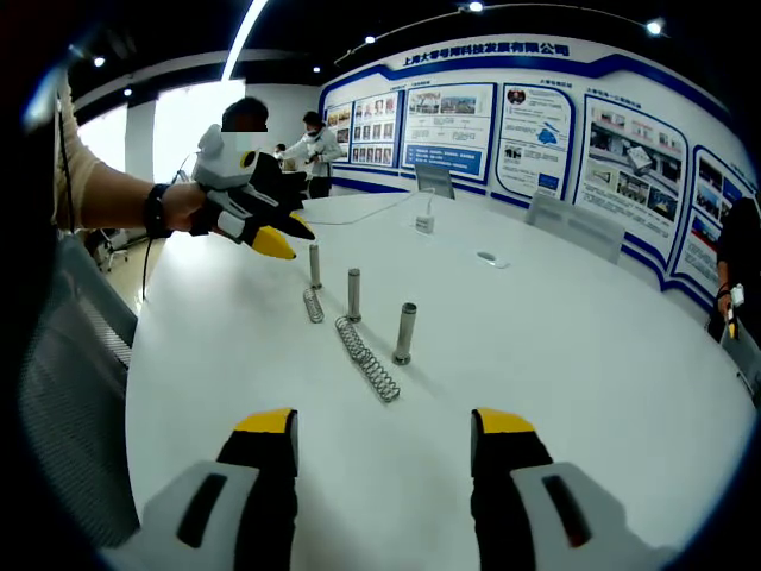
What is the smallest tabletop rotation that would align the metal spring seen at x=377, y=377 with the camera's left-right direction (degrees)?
about 61 degrees
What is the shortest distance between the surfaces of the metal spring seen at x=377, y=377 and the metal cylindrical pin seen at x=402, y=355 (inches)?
about 0.7 inches
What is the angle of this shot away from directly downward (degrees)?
about 61 degrees
